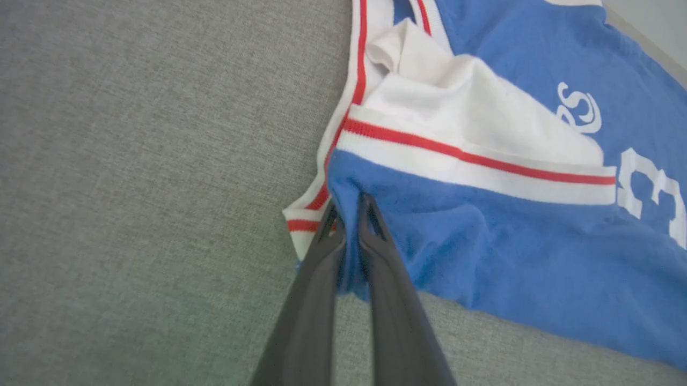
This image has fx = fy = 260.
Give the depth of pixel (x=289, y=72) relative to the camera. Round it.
~13 centimeters
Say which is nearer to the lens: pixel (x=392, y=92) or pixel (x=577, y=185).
Pixel (x=392, y=92)
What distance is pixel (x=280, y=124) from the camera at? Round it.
~12 centimeters
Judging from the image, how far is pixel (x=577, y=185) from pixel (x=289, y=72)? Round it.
~16 centimeters
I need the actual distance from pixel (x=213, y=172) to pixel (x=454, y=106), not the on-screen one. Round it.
~11 centimeters
